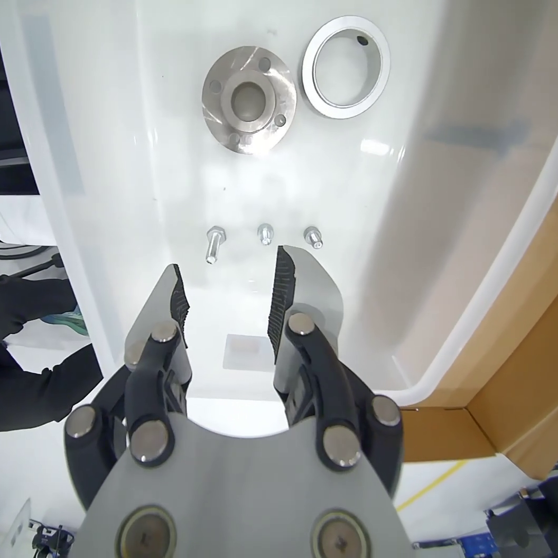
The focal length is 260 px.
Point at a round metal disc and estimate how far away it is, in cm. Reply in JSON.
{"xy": [248, 98], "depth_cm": 13.8}
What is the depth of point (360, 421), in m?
0.067
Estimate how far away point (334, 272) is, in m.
0.217
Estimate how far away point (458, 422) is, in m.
0.306
